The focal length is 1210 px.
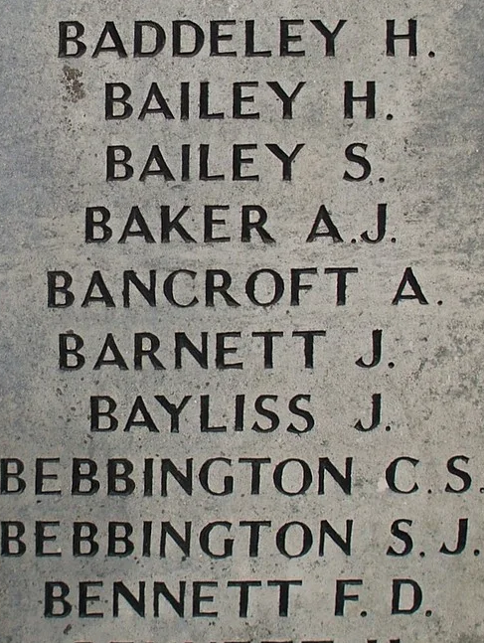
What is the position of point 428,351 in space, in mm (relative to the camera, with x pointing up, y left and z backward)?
(-57, -354, -2306)

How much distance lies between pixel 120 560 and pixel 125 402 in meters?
0.31

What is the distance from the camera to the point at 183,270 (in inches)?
89.5

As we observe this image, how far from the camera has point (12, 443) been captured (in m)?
2.30

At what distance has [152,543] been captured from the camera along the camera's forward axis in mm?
2326

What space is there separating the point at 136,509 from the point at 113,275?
452 mm

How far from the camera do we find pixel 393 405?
7.59ft

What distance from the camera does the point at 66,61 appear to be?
2.22 m

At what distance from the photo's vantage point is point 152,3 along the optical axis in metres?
2.23

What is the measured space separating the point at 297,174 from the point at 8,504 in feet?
2.74

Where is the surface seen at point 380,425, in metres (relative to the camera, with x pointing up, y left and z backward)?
(-0.20, -0.26, -2.32)

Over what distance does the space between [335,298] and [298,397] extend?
0.20m

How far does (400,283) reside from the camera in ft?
7.51

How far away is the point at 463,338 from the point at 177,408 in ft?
1.84

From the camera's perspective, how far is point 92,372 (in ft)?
7.52

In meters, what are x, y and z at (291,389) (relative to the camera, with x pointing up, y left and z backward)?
(-0.13, -0.09, -2.31)

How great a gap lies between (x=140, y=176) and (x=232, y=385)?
43 cm

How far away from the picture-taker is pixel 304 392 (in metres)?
2.31
